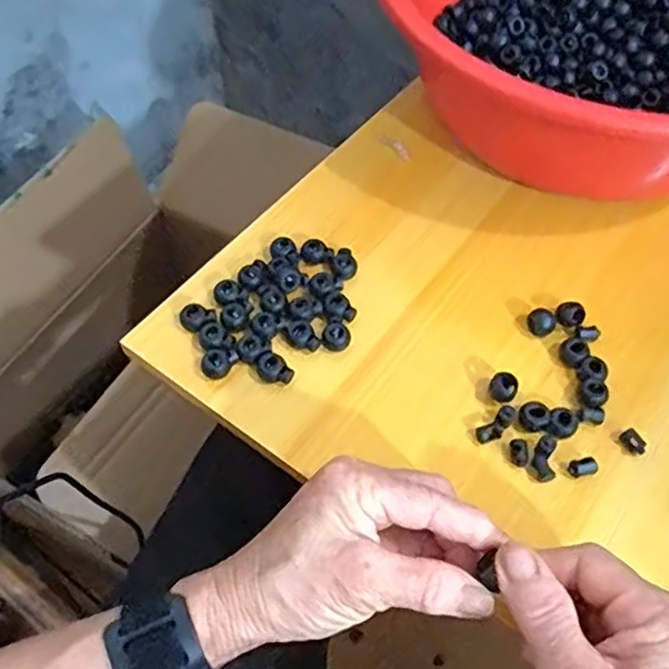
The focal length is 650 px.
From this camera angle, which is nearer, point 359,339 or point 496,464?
point 496,464

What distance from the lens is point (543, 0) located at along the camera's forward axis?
544 mm

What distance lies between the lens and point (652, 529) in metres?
0.344

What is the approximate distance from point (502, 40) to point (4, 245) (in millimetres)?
534

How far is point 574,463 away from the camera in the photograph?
14.14 inches

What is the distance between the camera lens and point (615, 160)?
1.564 feet

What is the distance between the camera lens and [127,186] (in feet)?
2.666

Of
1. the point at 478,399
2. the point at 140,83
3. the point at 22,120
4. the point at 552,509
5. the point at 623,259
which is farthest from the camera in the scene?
the point at 140,83

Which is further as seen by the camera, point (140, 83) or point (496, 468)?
point (140, 83)

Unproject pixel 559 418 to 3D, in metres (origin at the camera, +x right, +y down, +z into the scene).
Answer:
(0.127, 0.047, 0.368)

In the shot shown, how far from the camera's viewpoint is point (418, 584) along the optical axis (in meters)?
0.276

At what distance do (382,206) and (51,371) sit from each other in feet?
1.784

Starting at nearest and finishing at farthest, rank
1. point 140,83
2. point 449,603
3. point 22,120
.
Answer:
point 449,603 < point 22,120 < point 140,83

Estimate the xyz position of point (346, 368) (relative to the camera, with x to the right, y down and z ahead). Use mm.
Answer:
(7, 21, 399)

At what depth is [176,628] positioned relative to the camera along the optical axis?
0.923 feet

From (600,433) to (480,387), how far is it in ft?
0.236

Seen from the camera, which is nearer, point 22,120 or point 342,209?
point 342,209

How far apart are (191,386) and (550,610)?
0.229 meters

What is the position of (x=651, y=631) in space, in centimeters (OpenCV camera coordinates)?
(11.9, 11.2, 24.6)

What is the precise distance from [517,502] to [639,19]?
1.353 feet

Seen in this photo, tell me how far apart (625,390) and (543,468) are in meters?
0.078

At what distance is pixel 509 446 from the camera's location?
1.204 ft

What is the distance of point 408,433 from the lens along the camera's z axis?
37.6cm
